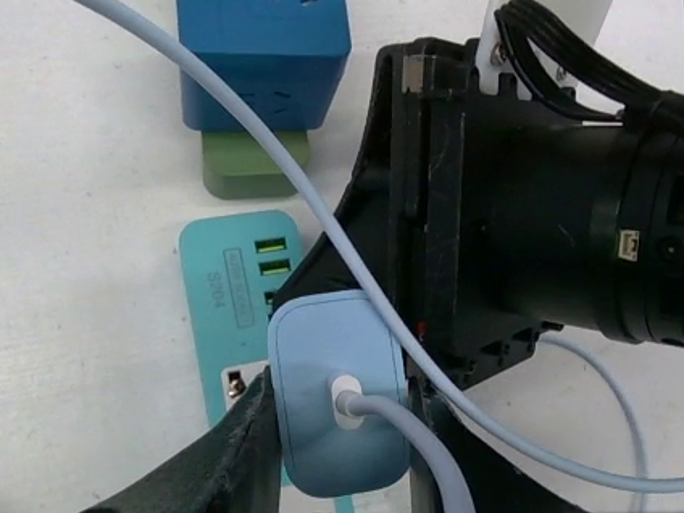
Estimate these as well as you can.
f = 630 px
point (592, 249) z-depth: 15 centimeters
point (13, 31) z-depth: 30 centimeters
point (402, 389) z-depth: 13 centimeters
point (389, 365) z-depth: 13 centimeters
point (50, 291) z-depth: 27 centimeters
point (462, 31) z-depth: 34 centimeters
